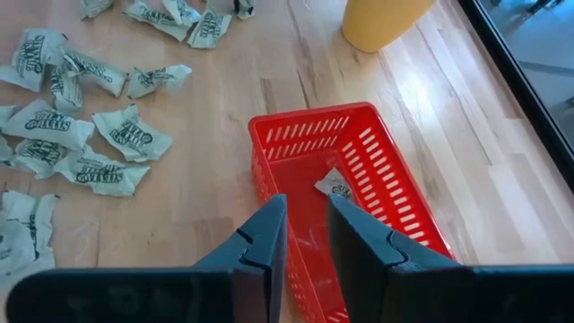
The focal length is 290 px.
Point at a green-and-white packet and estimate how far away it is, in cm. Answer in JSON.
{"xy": [112, 178], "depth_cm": 19.9}
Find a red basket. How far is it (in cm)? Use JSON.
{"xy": [314, 140], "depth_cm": 24.7}
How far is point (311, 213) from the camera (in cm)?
24.0
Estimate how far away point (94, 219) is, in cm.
19.0
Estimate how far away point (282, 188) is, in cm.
24.3
